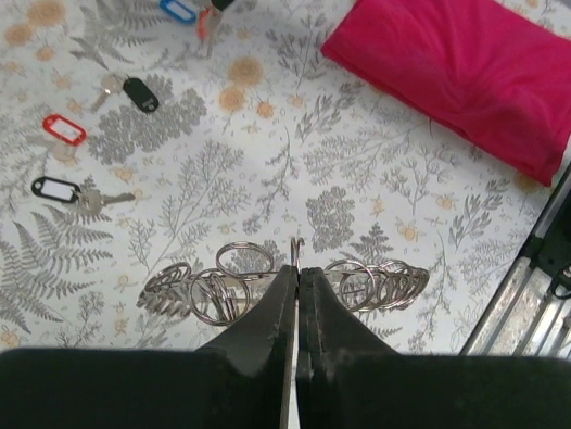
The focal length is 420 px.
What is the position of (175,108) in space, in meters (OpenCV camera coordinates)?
(-0.121, -0.117, 0.472)

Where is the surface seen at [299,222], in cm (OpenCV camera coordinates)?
(1.4, 0.8, 44.0)

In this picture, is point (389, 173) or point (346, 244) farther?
point (389, 173)

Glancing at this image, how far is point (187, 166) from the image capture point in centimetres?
45.1

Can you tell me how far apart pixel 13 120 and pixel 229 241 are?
0.262 m

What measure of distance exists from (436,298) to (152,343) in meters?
0.282

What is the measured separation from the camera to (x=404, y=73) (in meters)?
0.488

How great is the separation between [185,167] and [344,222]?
17.7 centimetres

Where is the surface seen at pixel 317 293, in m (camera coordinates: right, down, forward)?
(0.009, 0.021, 0.112)

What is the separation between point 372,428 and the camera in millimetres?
29

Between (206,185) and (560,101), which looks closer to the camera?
(206,185)

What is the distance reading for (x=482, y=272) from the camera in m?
0.437

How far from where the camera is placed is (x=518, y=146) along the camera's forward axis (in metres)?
0.469

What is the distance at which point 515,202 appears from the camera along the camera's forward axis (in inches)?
18.30

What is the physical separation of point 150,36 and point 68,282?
0.953ft

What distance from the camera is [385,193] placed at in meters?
0.457

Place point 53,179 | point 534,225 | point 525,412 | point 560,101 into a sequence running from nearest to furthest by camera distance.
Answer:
point 525,412
point 53,179
point 534,225
point 560,101

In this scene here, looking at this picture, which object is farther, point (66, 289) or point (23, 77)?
point (23, 77)

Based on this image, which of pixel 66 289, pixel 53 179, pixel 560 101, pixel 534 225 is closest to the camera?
pixel 66 289

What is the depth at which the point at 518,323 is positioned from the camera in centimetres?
42.2

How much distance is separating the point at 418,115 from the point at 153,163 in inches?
11.96

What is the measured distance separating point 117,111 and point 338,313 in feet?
1.434

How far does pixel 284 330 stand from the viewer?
89mm
